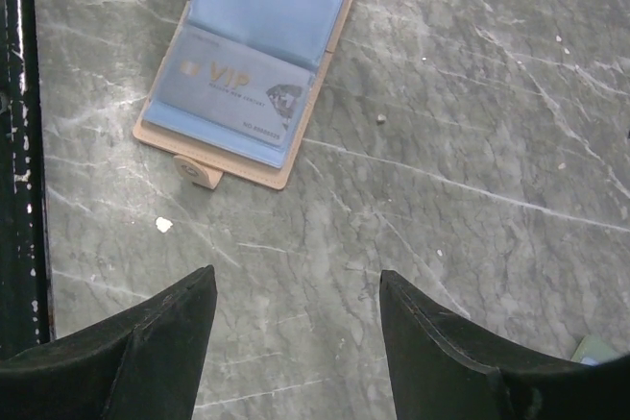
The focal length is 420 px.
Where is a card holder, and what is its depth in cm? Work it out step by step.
Pixel: (236, 77)
Edge pixels: (174, 36), (311, 85)
Size in pixels = sqrt((311 - 174)**2 + (85 - 36)**2) = 145 px
True size ~ 9.5 cm
Distance from the camera = focal length * true size / size in pixels = 420 * 9.5 / 145 = 27.5 cm
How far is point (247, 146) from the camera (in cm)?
26.7
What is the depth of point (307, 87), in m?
0.27
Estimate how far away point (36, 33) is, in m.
0.28
